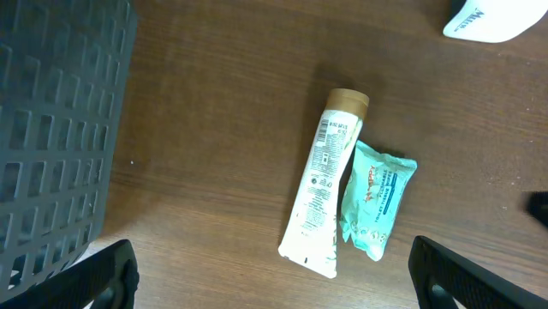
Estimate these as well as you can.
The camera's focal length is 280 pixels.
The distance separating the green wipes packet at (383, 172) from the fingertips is 10 inches.
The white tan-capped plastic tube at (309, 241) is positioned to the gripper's right.
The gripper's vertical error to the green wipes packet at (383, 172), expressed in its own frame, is 3 inches down.
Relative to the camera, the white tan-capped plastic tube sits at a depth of 13 inches.
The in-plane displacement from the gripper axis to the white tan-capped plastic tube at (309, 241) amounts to 2 inches to the right and 6 inches down.
